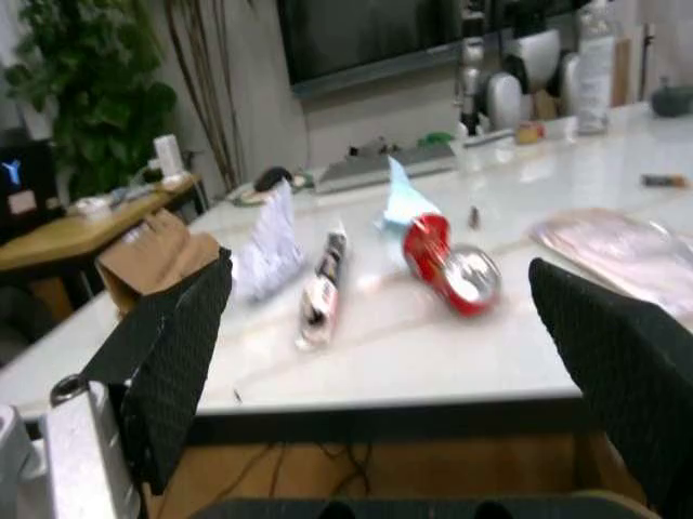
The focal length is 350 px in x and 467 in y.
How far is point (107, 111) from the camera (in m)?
2.206
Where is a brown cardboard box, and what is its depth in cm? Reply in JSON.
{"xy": [159, 253], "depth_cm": 49.5}
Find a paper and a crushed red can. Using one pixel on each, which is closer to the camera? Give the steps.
Paper: at (271, 258), depth ≈ 44.9 cm
Crushed red can: at (462, 275), depth ≈ 31.7 cm
Comparison: 31.7 < 44.9
Closer: crushed red can
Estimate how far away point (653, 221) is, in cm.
37.9
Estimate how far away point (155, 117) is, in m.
2.421
